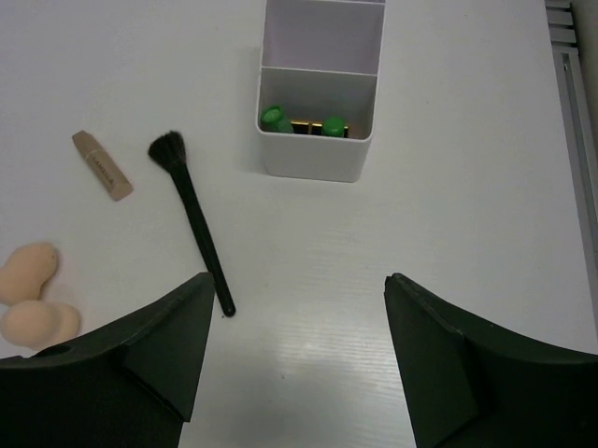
From the camera's view, the tan cylinder at (102, 163) is on which side of the black brush at (192, 220): left or right?

left

To get the black brush at (192, 220) more centred, should the arm rotate the camera a bit left?

yes

Seen through the back of a slide of this image, which side holds the tan cylinder at (102, 163), right or left?

right

